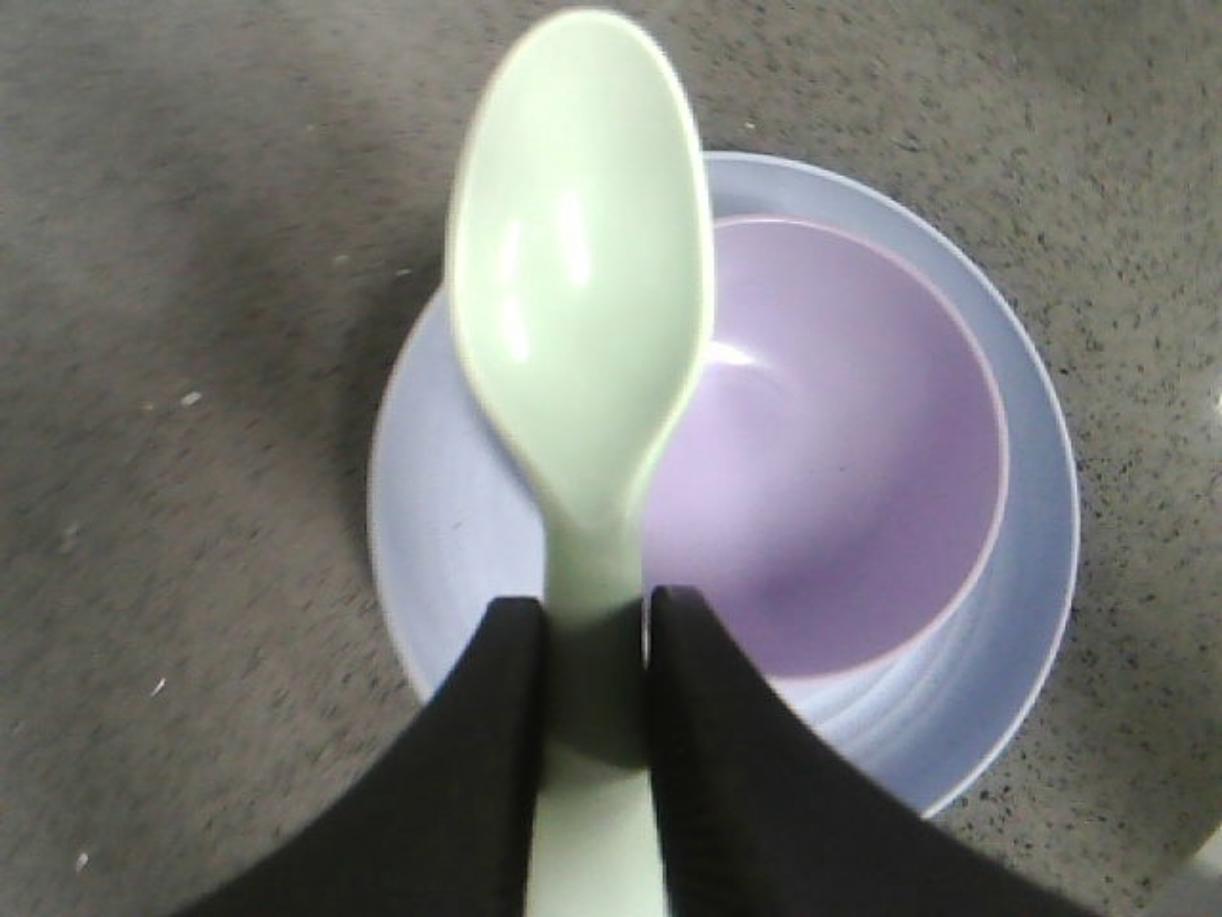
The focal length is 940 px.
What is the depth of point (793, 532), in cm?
31.4
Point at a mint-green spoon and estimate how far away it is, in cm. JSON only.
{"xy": [579, 247], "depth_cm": 12.1}
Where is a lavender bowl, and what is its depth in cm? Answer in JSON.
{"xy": [829, 491], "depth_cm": 31.8}
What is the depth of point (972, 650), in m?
0.31
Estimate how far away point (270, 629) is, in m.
0.30
